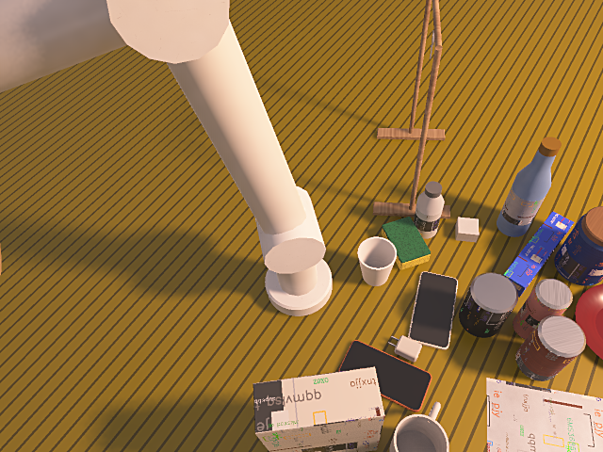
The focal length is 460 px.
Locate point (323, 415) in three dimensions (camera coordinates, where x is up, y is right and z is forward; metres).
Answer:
(-0.227, 0.027, 0.548)

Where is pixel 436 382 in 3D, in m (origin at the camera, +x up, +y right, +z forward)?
(-0.264, 0.228, 0.770)

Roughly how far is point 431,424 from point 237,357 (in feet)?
1.141

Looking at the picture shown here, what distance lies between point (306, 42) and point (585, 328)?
105.4cm

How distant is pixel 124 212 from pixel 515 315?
844 mm

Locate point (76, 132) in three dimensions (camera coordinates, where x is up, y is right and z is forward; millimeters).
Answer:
(253, -607, 1235)

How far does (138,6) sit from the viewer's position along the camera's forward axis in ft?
1.205

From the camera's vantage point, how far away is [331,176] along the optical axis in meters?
1.061

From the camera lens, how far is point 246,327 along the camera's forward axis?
2.822ft

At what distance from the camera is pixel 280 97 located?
124.4cm

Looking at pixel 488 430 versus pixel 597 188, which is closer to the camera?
pixel 488 430

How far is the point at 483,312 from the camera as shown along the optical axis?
73.4cm

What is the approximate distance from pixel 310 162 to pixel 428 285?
0.411 metres

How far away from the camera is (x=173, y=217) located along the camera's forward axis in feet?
3.382

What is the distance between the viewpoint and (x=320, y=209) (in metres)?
1.007

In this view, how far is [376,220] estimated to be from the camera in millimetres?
976

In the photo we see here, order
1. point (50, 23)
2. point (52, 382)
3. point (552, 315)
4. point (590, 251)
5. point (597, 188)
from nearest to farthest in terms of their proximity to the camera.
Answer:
point (50, 23)
point (552, 315)
point (590, 251)
point (52, 382)
point (597, 188)

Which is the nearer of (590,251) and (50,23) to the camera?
(50,23)

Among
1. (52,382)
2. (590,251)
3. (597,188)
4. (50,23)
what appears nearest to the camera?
(50,23)

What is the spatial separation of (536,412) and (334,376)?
0.384 meters

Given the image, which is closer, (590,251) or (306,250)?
(306,250)

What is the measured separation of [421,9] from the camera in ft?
4.696

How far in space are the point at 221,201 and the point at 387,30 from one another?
77.2 centimetres
